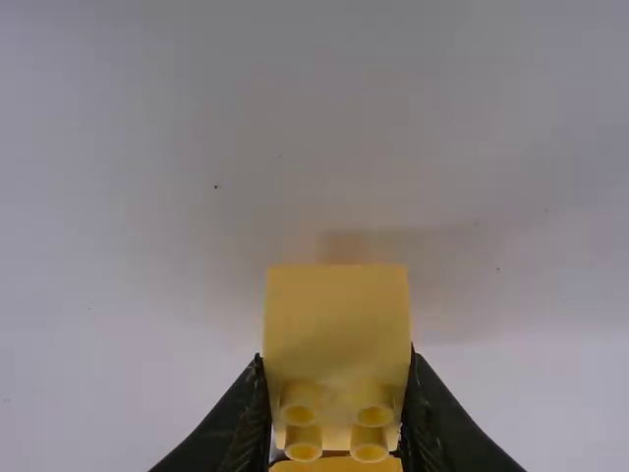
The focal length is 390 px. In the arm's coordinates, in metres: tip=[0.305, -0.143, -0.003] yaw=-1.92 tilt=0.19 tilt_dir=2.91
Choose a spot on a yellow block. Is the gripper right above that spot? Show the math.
Yellow block: at (337, 324)
Going straight down, the gripper lands at: (324, 379)
Error right in the image ~ 0.003 m
Error up in the image ~ 0.018 m
Image right, in the arm's axes = (cos(yaw), sin(yaw)) = (cos(-1.92), sin(-1.92)) = (-0.342, -0.940)
Image up, in the arm's axes = (-sin(yaw), cos(yaw)) = (0.940, -0.342)
Move = error right * image right + error up * image up = 0.003 * (-0.342, -0.940) + 0.018 * (0.940, -0.342) = (0.016, -0.009) m
New position = tip + move = (0.305, -0.143) + (0.016, -0.009) = (0.321, -0.152) m
Length of the move = sqrt(0.016**2 + (-0.009)**2) = 0.018 m
Lined up (within 0.02 m)? 0.018 < 0.02, so yes
